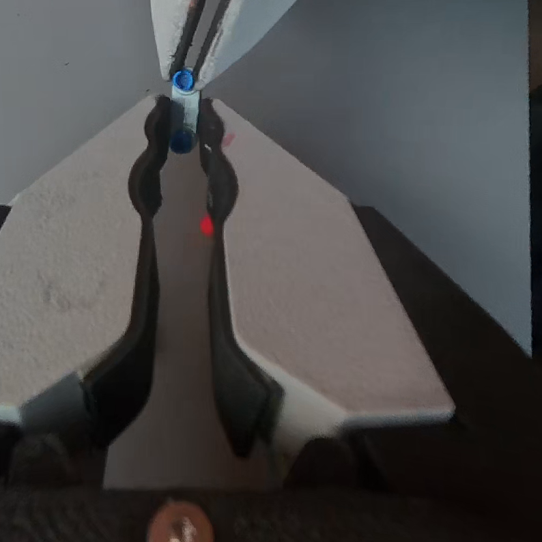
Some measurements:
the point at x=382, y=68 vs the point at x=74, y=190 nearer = point at x=74, y=190
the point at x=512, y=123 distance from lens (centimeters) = 25.7
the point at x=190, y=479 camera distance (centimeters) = 16.5
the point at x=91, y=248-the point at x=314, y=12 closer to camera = point at x=91, y=248
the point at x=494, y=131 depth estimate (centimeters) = 25.0
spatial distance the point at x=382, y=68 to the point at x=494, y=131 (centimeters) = 6.0
